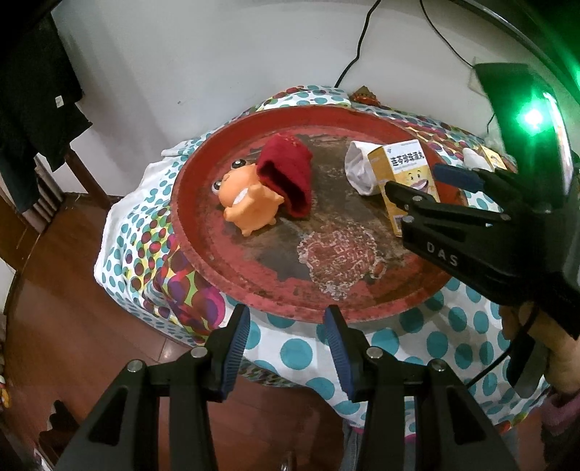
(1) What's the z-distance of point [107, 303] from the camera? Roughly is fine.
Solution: I'd estimate 86 centimeters.
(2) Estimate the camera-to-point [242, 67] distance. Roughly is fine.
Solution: Roughly 39 centimeters.
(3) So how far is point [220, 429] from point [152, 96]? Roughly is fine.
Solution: Estimated: 115 centimeters.
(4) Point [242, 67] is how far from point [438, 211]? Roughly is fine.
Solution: About 53 centimeters.
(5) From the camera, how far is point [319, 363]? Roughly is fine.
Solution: The depth is 15 centimeters.
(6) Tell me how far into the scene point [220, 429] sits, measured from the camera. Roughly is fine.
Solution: Looks like 59 centimeters.
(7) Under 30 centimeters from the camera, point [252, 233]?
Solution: Yes
